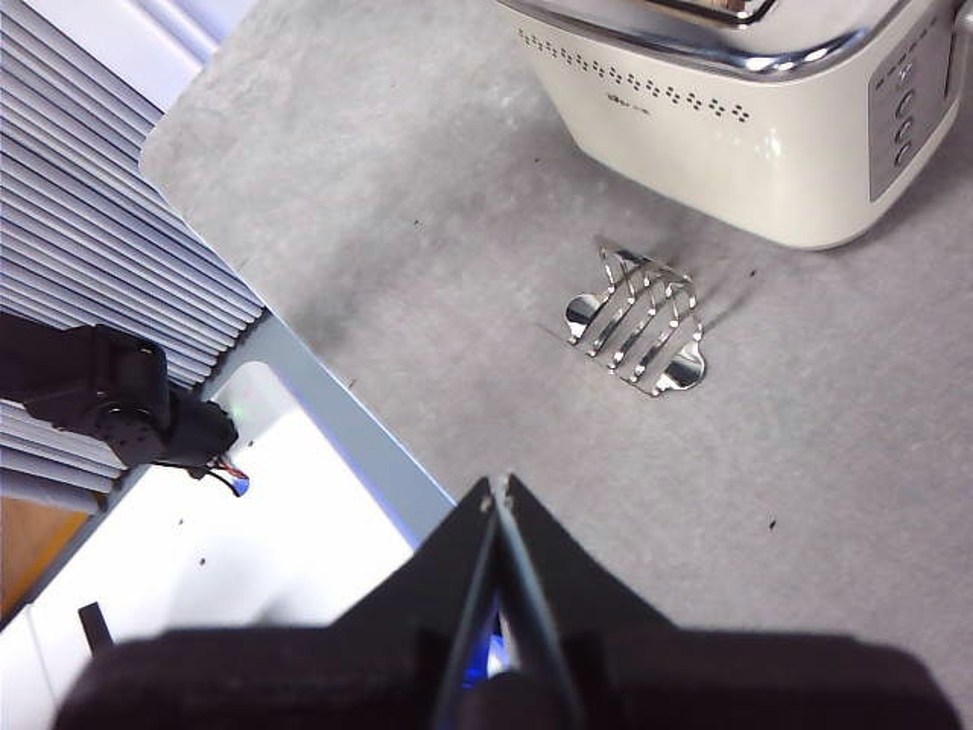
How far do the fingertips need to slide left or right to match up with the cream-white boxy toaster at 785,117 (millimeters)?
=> 134 mm right.
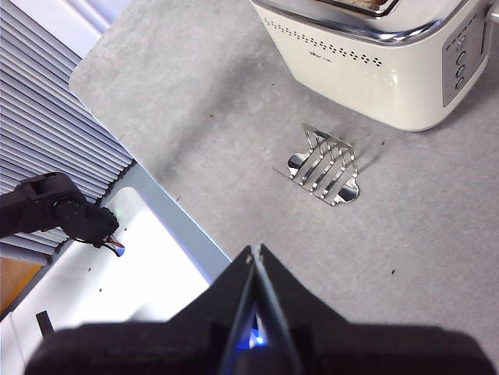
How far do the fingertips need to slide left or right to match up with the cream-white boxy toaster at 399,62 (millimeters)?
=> 131 mm right.
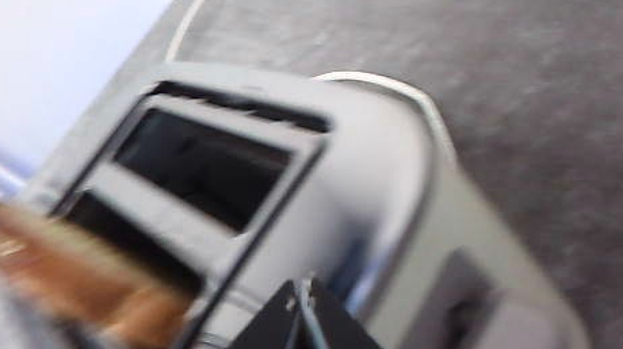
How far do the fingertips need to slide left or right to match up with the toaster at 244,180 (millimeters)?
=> 24 mm left.
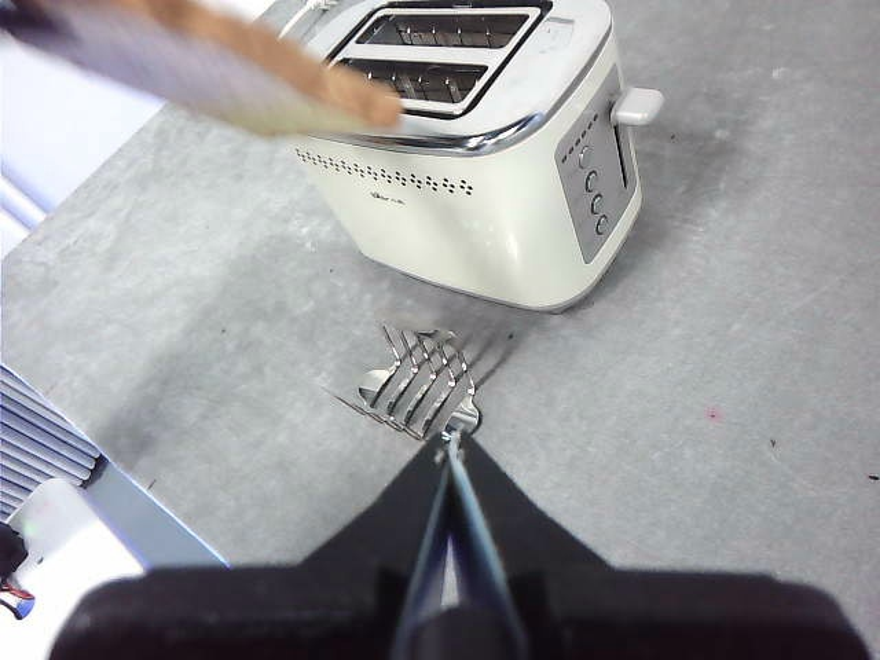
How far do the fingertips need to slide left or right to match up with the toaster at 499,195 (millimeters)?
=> 29 mm right.
